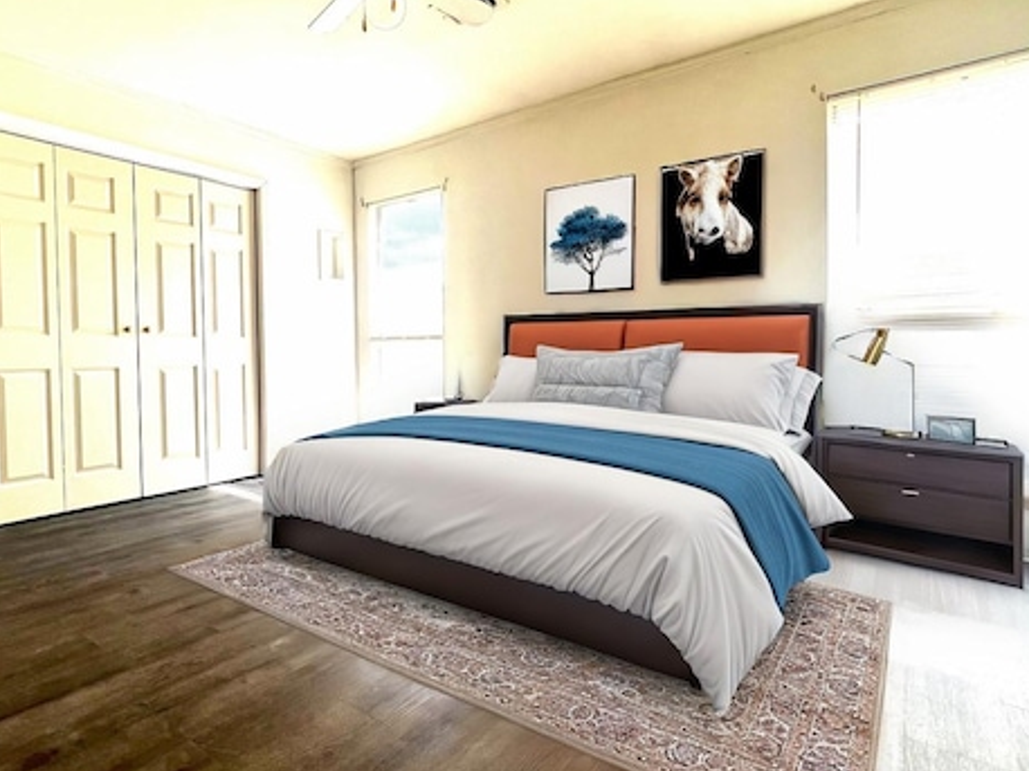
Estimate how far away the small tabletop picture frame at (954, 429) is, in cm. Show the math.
Edges: (925, 430), (976, 434)
True size ≈ 24.1 cm
Apparent size = √((976 - 925)² + (434 - 430)²) = 51 px
Focal length ≈ 590 px
Distance = focal length × true size / apparent size = 590 × 24.1 / 51 = 278.8 cm
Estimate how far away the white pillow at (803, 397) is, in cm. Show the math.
Edges: (809, 369), (792, 433)
True size ≈ 35.3 cm
Apparent size = √((809 - 792)² + (433 - 369)²) = 66 px
Distance = focal length × true size / apparent size = 590 × 35.3 / 66 = 315.6 cm
